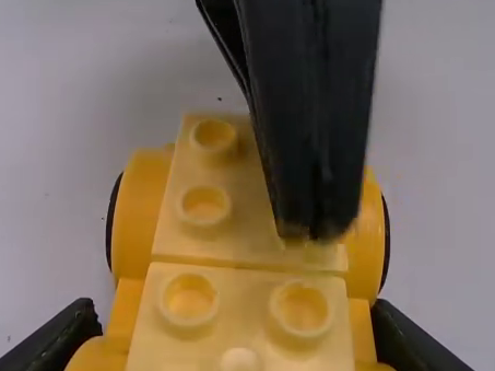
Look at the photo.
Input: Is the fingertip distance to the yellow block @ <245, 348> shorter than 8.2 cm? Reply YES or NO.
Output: YES
